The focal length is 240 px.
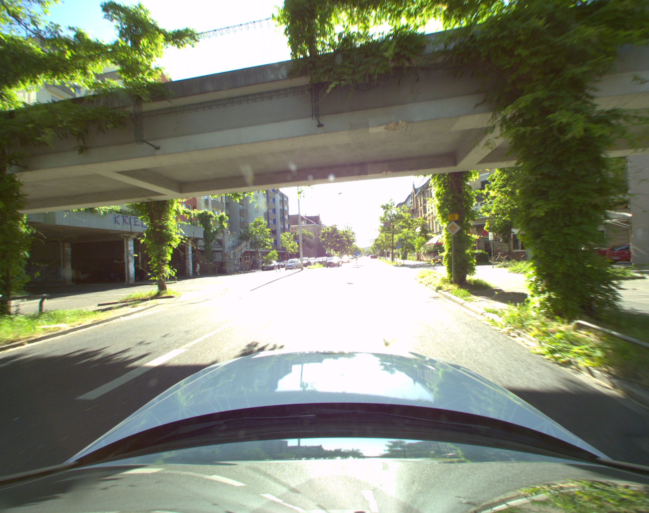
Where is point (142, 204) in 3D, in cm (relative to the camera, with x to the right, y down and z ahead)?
(-920, -249, 1198)

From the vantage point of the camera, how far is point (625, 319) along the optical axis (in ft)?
12.4

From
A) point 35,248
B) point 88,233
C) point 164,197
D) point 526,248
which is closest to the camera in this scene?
point 526,248

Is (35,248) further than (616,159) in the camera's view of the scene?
Yes

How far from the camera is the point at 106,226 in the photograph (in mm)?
20149

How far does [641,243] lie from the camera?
12.3 m

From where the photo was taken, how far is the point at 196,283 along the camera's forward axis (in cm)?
2054

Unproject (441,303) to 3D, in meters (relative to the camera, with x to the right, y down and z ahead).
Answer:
(3.39, 1.46, 7.33)

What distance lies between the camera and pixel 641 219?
12238mm

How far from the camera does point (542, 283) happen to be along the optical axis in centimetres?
470

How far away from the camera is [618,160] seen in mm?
4700

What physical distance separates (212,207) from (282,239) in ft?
64.7

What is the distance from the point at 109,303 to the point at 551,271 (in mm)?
15455

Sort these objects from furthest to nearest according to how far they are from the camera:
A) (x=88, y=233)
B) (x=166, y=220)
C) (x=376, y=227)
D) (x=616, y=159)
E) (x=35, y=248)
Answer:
(x=376, y=227) → (x=88, y=233) → (x=166, y=220) → (x=35, y=248) → (x=616, y=159)

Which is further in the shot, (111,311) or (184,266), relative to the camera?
(184,266)

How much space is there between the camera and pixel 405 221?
34654 millimetres

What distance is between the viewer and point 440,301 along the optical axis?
25.3 ft

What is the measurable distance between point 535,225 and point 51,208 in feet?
63.9

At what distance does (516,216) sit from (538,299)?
6.06ft

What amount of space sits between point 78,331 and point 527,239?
10.8 metres

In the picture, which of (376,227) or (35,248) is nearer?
(35,248)

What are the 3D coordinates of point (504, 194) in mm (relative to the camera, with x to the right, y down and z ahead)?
(3674, -1262, 5099)

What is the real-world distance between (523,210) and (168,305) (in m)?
11.5
